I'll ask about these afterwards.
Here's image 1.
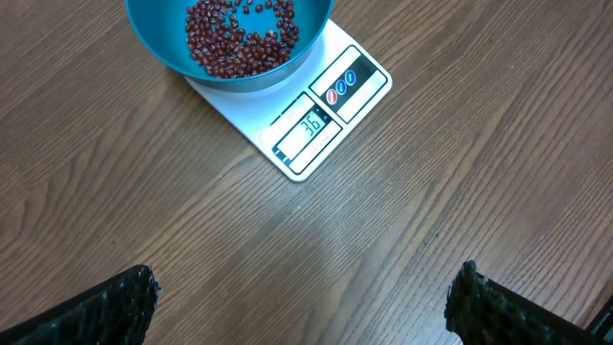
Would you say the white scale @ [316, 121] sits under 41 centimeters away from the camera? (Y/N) Y.
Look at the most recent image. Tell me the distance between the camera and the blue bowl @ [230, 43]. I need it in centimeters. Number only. 29.9
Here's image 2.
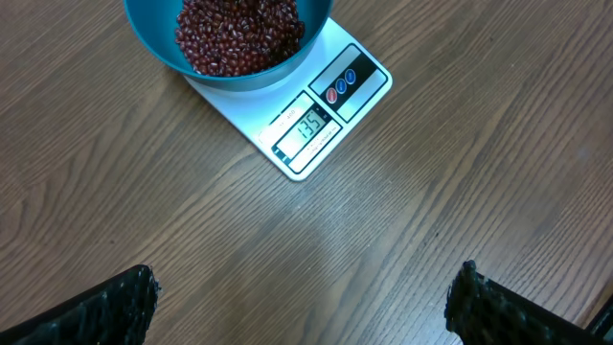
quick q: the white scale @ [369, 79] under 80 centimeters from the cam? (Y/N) Y.
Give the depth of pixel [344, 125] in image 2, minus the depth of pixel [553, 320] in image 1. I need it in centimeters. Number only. 25.4
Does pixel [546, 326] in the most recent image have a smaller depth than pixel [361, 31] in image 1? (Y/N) Y.
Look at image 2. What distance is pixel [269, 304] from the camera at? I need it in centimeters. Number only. 30.3
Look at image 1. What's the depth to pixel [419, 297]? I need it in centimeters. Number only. 30.7
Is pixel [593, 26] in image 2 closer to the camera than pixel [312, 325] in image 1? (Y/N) N.
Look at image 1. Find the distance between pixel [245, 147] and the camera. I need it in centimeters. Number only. 32.7
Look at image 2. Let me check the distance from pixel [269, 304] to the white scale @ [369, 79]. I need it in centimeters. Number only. 24.8
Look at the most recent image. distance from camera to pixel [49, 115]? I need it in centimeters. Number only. 32.7
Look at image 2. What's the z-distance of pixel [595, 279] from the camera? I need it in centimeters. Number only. 31.5
